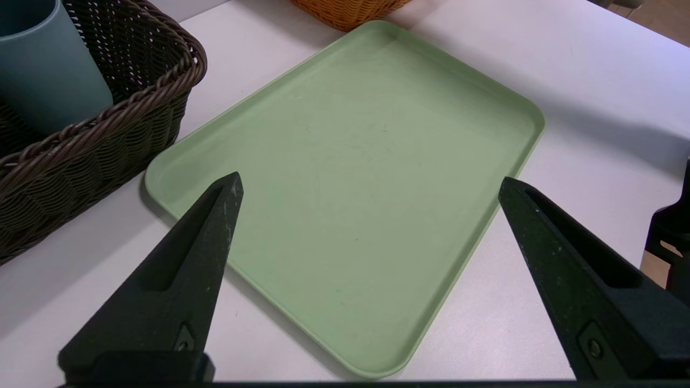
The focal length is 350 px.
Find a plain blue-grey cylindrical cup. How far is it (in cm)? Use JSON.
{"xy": [54, 88], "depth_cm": 25.1}
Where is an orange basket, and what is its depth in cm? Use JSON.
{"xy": [343, 14], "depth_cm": 44.8}
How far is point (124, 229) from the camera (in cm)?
28.2
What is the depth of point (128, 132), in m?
0.242
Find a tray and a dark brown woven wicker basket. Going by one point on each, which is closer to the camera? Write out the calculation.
Tray: at (374, 144), depth: about 36.7 cm
Dark brown woven wicker basket: at (63, 168), depth: about 21.6 cm
Comparison: 21.6 < 36.7
Closer to the camera: dark brown woven wicker basket
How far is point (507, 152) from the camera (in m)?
0.389
